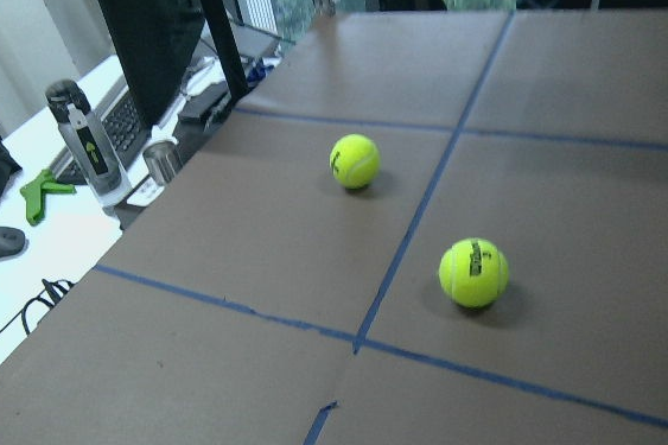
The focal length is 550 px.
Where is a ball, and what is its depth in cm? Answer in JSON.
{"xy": [474, 273], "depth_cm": 54.7}
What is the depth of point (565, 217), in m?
0.65
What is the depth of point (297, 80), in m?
1.03
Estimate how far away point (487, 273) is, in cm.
54.5
